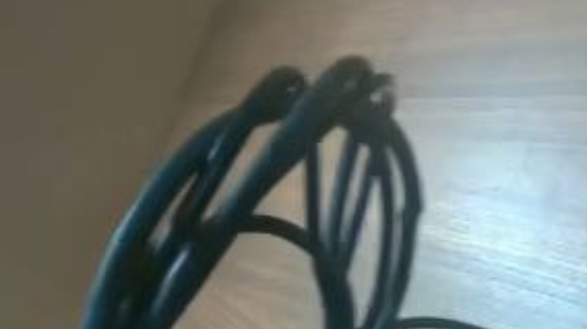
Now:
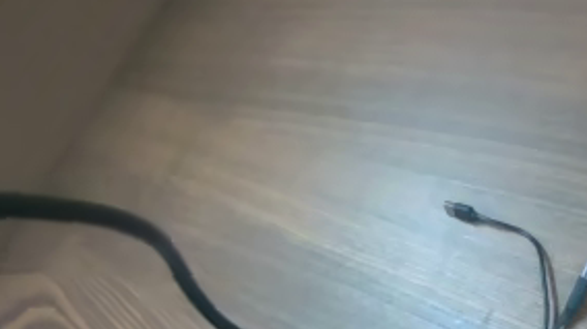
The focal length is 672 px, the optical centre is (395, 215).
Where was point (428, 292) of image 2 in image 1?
[534, 263]
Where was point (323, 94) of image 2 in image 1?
[392, 76]
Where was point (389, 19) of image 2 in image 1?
out of view
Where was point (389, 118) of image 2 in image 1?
[464, 90]
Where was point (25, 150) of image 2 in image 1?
[110, 177]
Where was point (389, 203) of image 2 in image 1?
[478, 177]
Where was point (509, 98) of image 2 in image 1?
out of view
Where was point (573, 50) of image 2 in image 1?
out of view
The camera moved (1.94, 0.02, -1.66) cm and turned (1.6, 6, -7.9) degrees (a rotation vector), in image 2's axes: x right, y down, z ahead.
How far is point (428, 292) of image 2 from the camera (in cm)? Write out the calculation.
In image 1: (534, 263)
Lens distortion: small
Corrected for the turn = (534, 263) rotated by (-1.6, -6, 7.9) degrees = (453, 295)
Disparity in x = 453 - 428 = 25 px
Pixels from centre = 453 - 395 = 58 px
Depth = (focal length * move right - pixels from centre * move ahead) / disparity = (672 * 1.94 - 58 * (-1.66)) / 25 = (1303.68 - (-96.28)) / 25 = 1399.96 / 25 = 56.0 cm
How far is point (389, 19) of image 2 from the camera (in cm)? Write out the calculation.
In image 1: out of view, so can't triangulate
Estimated depth ~ 73.2 cm
